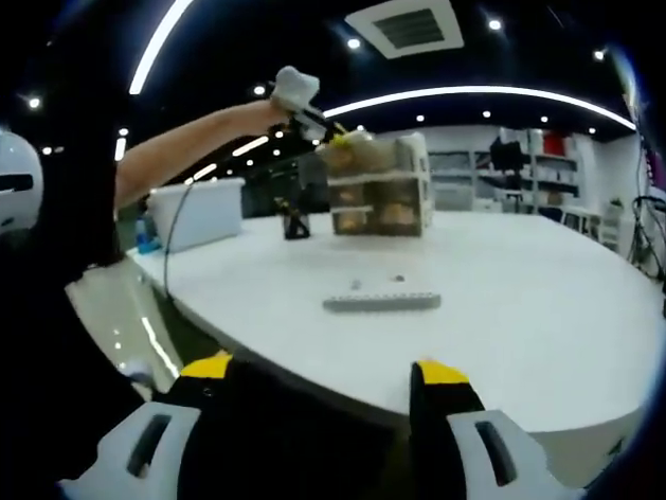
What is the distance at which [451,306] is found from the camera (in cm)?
18.9

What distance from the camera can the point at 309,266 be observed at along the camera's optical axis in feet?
1.200

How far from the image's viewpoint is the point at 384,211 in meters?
0.488

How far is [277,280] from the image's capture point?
0.315 metres

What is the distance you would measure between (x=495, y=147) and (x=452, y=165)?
7.522 feet

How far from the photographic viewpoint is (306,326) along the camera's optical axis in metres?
0.189

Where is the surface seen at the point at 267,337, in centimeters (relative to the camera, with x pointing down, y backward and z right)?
(7.5, -17.6, -5.6)

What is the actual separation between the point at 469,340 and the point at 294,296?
0.190 metres

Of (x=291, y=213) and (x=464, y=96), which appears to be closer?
(x=291, y=213)

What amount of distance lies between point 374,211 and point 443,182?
5.011 m

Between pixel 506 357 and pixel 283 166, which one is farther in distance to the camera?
pixel 283 166

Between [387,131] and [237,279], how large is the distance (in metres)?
5.876

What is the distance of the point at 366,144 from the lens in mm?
368

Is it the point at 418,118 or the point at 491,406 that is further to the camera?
the point at 418,118

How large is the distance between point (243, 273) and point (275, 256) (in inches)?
3.99

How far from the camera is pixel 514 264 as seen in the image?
10.19 inches

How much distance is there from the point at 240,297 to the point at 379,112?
5.324 meters

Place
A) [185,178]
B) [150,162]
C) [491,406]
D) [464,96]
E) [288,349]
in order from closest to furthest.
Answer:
1. [491,406]
2. [288,349]
3. [150,162]
4. [464,96]
5. [185,178]

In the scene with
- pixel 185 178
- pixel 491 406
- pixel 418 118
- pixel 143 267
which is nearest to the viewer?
pixel 491 406

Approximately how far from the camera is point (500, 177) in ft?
11.987

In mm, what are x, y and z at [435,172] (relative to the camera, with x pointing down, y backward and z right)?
(-1845, -4679, 2418)

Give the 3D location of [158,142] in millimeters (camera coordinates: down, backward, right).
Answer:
(-187, -263, -294)

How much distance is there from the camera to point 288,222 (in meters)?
0.631
